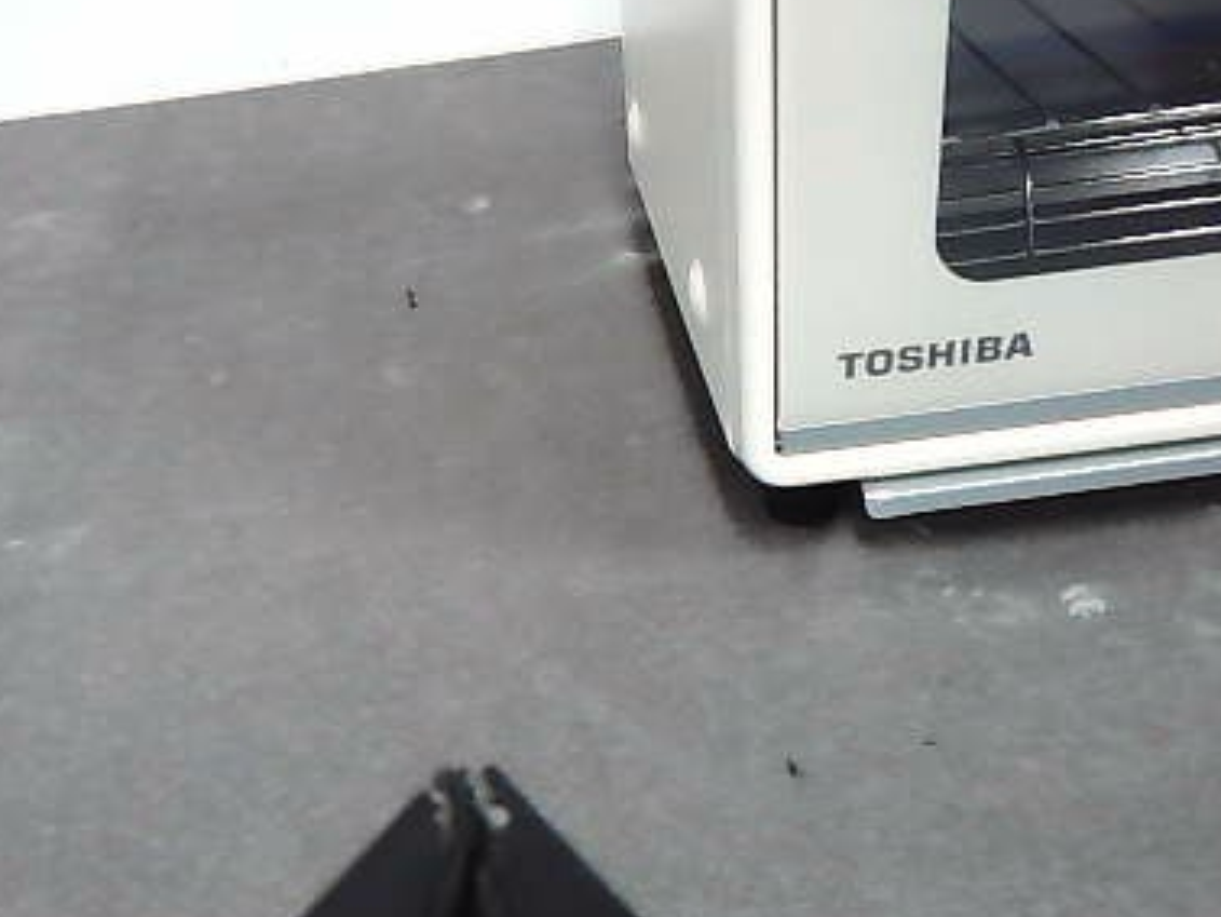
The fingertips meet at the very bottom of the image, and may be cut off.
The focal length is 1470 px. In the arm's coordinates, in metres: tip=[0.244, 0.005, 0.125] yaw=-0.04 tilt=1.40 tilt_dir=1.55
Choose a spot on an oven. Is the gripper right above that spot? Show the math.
Oven: pixel (973, 196)
Going straight down, the gripper lands: below the picture
Error right in the picture ~ 0.099 m
Error up in the picture ~ 0.199 m
Picture right, in the arm's axes = (cos(yaw), sin(yaw)) = (cos(-0.04), sin(-0.04)) = (0.999, -0.040)
Picture up, in the arm's axes = (-sin(yaw), cos(yaw)) = (0.040, 0.999)
Move = error right * picture right + error up * picture up = 0.099 * (0.999, -0.040) + 0.199 * (0.040, 0.999) = (0.107, 0.195) m
New position = tip + move = (0.244, 0.005) + (0.107, 0.195) = (0.351, 0.200) m
Length of the move = sqrt(0.107**2 + 0.195**2) = 0.222 m
Lined up (within 0.02 m)? 0.222 >= 0.02, so no
